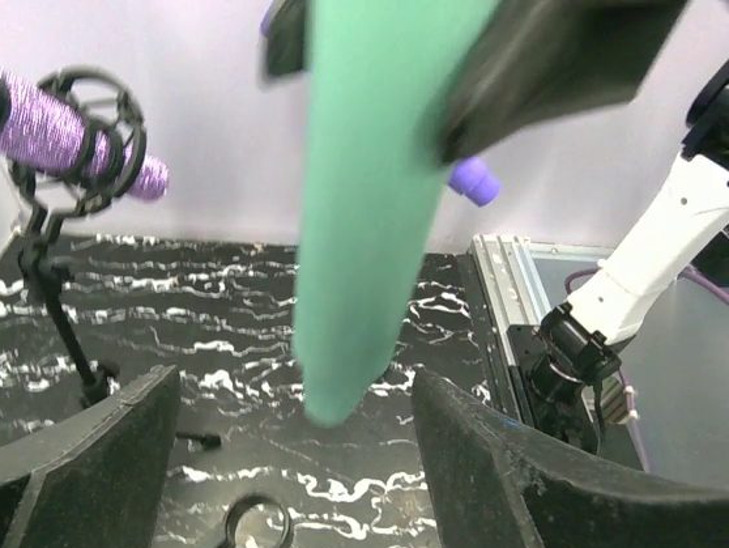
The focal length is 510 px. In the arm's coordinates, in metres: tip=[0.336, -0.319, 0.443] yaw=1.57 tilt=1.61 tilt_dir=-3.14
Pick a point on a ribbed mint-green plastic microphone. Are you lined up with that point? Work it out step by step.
Ribbed mint-green plastic microphone: pixel (387, 58)
Going straight down, the gripper lands: below the picture
Gap right in the picture ≈ 0.012 m
Gap up in the picture ≈ 0.001 m
Picture right, in the arm's axes = (cos(yaw), sin(yaw)) = (cos(1.57), sin(1.57)) = (0.001, 1.000)
Picture up, in the arm's axes = (-sin(yaw), cos(yaw)) = (-1.000, 0.001)
Move = gap right · picture right + gap up · picture up = 0.012 · (0.001, 1.000) + 0.001 · (-1.000, 0.001) = (-0.001, 0.012) m
Target = tip + move = (0.336, -0.319) + (-0.001, 0.012) = (0.335, -0.307) m
Length of the move = √((-0.001)² + 0.012²) = 0.012 m
Lined up (within 0.02 m)? 0.012 < 0.02, so yes
